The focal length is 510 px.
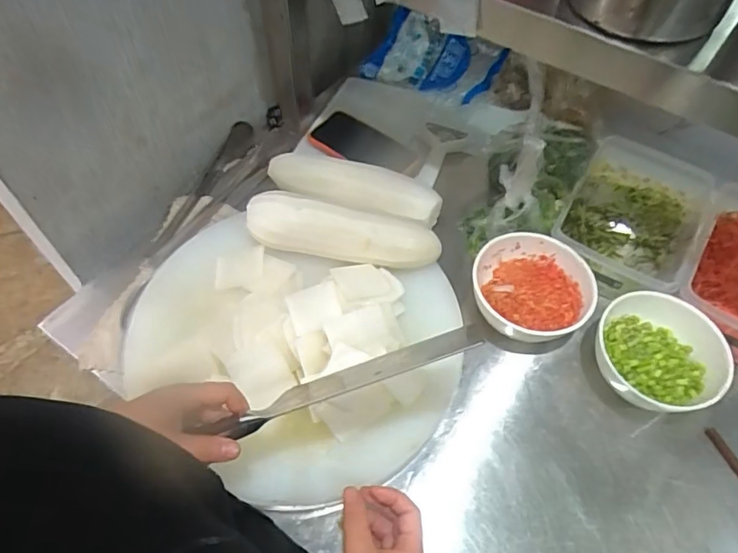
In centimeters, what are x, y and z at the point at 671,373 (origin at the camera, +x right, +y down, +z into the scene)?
(32.9, 10.6, 55.6)

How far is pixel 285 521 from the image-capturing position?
19.40 inches

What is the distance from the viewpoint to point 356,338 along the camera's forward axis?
1.716 feet

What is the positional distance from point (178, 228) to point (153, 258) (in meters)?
0.064

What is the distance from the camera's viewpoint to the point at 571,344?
2.005ft

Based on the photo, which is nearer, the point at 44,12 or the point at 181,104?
the point at 44,12

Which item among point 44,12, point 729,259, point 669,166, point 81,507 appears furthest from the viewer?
point 669,166

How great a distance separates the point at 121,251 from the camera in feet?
2.267

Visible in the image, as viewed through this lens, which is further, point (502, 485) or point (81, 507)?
point (502, 485)

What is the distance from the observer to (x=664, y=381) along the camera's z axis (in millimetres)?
549

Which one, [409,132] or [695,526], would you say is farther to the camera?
[409,132]

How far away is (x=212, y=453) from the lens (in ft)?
1.304

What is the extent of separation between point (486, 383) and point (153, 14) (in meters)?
0.575

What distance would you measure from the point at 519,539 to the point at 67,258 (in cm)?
60.8

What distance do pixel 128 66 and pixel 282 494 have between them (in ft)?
1.658

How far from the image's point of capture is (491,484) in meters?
0.522

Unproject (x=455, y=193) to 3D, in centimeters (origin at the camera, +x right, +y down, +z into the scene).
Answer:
(13.3, -12.8, 79.5)

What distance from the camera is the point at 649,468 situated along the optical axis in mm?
535

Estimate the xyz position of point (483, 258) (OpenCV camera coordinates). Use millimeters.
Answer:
(140, -22, 625)

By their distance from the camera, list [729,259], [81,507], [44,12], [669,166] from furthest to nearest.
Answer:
1. [669,166]
2. [729,259]
3. [44,12]
4. [81,507]

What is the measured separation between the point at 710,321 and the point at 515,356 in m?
0.212

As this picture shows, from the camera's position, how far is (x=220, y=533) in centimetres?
27.9

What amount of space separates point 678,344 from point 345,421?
1.279 feet
